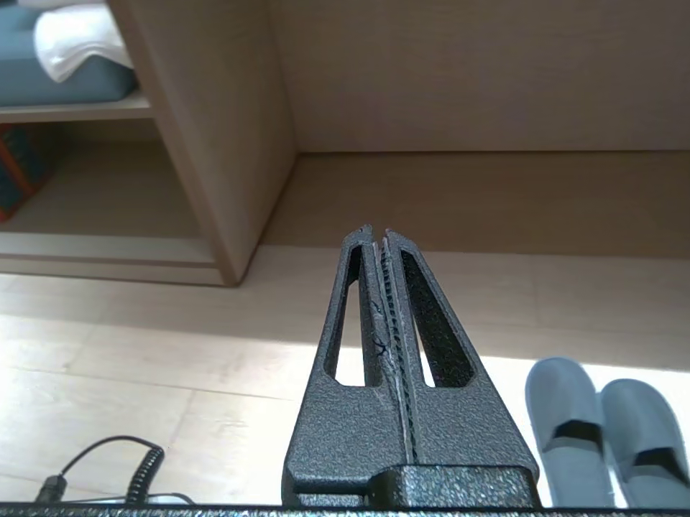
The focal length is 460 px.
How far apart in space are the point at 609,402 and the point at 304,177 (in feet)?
2.920

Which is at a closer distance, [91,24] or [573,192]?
[91,24]

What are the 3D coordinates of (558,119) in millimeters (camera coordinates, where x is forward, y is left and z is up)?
(1162, -536, 349)

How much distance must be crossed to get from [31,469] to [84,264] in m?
0.453

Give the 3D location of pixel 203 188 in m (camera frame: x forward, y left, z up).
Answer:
(0.855, 0.259, 0.129)

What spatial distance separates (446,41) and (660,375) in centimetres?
82.2

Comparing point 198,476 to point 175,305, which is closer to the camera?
point 198,476

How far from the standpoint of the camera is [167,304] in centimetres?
102.6

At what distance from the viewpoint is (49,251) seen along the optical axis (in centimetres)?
108.9

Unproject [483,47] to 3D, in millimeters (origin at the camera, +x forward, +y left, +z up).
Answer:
(1076, -321, 492)

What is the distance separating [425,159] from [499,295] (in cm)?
49.5

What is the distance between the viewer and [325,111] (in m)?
1.266

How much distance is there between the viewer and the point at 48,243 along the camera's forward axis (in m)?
1.116

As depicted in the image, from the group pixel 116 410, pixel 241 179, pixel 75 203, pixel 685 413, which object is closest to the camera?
pixel 685 413

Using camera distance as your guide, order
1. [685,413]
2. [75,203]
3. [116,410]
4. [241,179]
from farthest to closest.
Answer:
[75,203] > [241,179] > [116,410] > [685,413]

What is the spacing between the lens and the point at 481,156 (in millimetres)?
1248

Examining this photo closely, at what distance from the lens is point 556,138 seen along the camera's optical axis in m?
1.195

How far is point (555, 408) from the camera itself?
0.700 metres

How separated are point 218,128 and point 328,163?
0.466 metres

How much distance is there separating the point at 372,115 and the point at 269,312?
2.013 ft

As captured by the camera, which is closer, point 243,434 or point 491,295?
point 243,434

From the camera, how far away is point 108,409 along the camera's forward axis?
0.852 meters

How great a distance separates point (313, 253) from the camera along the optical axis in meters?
1.082
